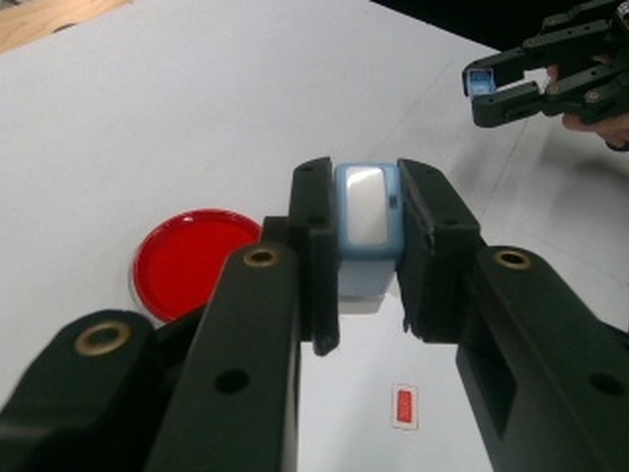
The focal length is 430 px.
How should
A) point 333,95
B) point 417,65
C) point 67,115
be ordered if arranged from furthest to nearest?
point 417,65 → point 333,95 → point 67,115

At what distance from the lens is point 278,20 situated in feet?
1.429

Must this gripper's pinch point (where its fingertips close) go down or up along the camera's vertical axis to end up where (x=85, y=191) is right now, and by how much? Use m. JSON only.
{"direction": "up", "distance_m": 0.023}

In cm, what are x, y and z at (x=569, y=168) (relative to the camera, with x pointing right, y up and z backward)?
(21.2, 5.7, -34.4)

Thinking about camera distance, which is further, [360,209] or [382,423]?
[382,423]

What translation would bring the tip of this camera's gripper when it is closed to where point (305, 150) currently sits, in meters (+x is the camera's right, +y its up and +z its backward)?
(-0.016, 0.059, -0.213)

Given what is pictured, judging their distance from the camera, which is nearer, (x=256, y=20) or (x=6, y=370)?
(x=6, y=370)

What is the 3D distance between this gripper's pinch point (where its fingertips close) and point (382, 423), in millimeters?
140

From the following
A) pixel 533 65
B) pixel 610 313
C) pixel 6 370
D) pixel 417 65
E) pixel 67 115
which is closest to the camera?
pixel 6 370

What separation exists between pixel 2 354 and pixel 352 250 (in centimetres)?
19.7

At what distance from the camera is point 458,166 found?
329mm

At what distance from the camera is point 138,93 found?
33.9cm

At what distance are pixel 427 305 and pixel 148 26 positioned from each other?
41.2 centimetres

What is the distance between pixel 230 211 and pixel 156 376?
7.69 inches

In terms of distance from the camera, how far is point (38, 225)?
0.255 meters

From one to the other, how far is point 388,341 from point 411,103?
0.231 metres

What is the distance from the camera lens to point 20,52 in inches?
13.84

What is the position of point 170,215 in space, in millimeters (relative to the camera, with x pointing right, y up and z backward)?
(-90, 13, -270)

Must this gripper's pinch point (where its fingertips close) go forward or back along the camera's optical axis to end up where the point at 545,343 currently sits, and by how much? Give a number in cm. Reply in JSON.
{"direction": "back", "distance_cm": 5.0}

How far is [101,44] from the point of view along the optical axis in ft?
1.219

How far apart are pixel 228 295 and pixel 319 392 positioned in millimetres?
158

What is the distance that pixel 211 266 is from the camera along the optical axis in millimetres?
235

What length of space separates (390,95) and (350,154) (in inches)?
3.68

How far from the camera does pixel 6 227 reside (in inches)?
9.91

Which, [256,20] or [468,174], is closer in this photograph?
[468,174]

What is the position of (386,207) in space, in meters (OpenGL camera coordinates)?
(0.017, 0.007, -0.103)

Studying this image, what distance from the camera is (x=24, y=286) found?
0.231 m
